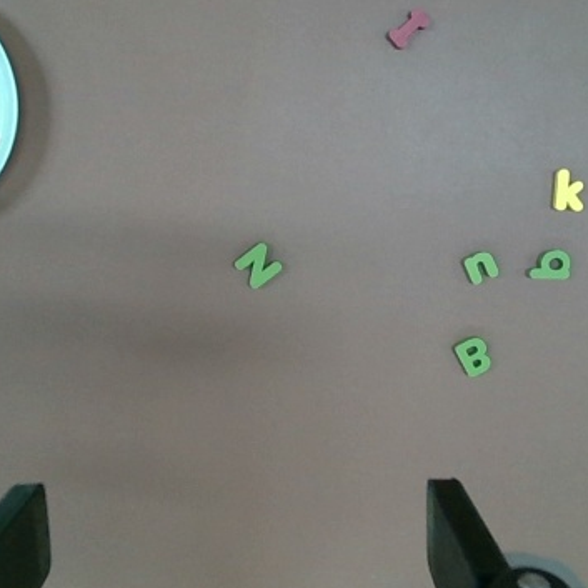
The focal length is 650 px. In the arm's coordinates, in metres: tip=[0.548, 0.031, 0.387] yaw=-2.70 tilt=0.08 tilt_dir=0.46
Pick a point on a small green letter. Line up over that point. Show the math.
Small green letter: pixel (472, 353)
Going straight down, the gripper lands at: (300, 271)
Error right in the image ≈ 0.147 m
Error up in the image ≈ -0.071 m
Image right, in the arm's axes = (cos(yaw), sin(yaw)) = (cos(-2.70), sin(-2.70)) = (-0.904, -0.427)
Image up, in the arm's axes = (-sin(yaw), cos(yaw)) = (0.427, -0.904)
Move = error right * image right + error up * image up = 0.147 * (-0.904, -0.427) + (-0.071) * (0.427, -0.904) = (-0.163, 0.001) m
Goal = tip + move = (0.548, 0.031) + (-0.163, 0.001) = (0.385, 0.032) m
Length of the move = sqrt((-0.163)^2 + 0.001^2) = 0.163 m
Lined up already (within 0.02 m)? 0.163 >= 0.02, so no
